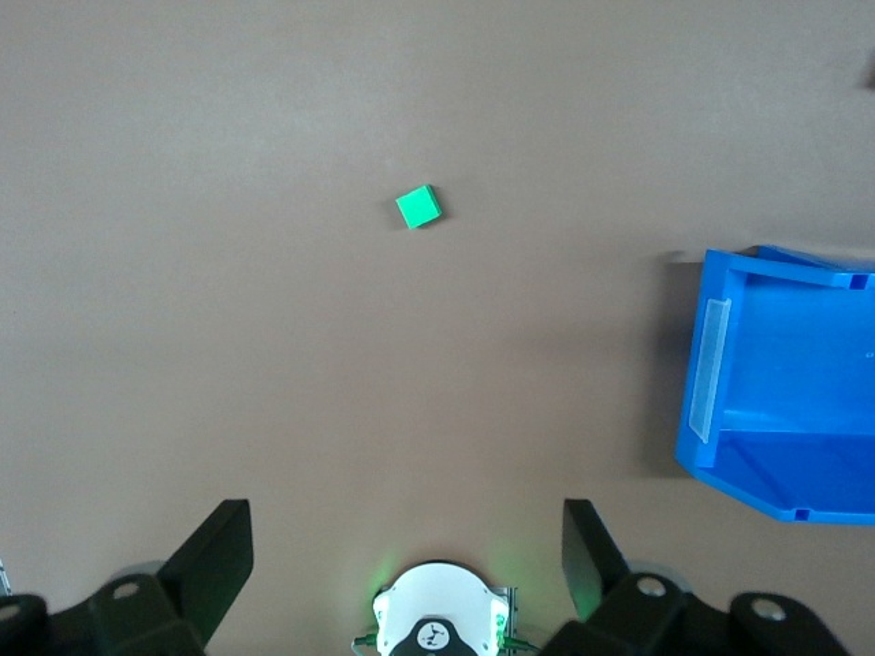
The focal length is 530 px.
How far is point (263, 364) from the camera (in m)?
0.65
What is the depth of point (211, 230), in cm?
60.9
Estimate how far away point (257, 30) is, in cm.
54.4
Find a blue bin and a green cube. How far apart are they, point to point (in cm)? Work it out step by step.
Blue bin: pixel (779, 397), depth ≈ 61.6 cm
Green cube: pixel (417, 205), depth ≈ 55.5 cm
Gap across the image ≈ 47.1 cm
Depth gap = 61.6 - 55.5 = 6.1 cm
Distance = √(gap across the image² + depth gap²) = √(47.1² + 6.1²) = 47.5 cm
